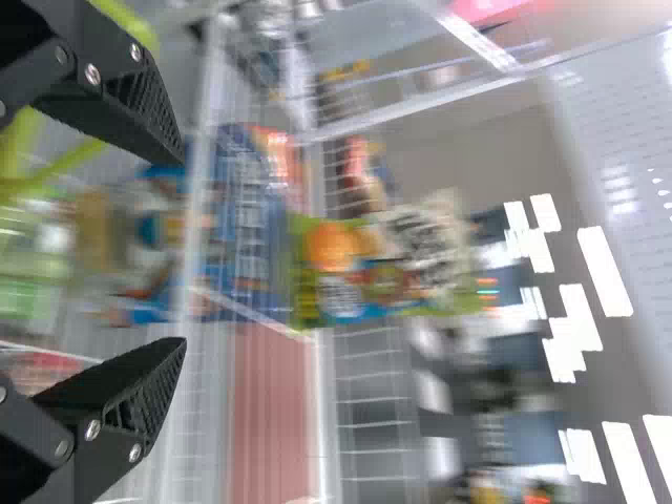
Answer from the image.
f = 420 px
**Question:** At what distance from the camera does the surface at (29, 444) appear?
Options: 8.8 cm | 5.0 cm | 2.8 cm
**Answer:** 8.8 cm

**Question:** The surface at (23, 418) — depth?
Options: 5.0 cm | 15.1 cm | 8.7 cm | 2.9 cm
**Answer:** 8.7 cm

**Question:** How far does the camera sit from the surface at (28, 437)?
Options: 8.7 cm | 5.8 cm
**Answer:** 8.7 cm

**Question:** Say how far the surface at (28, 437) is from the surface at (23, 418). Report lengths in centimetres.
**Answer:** 0.4 cm

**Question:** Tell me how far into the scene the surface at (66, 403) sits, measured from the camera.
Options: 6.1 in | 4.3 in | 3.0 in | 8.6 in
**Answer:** 4.3 in

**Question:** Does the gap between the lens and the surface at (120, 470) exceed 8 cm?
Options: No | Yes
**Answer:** Yes

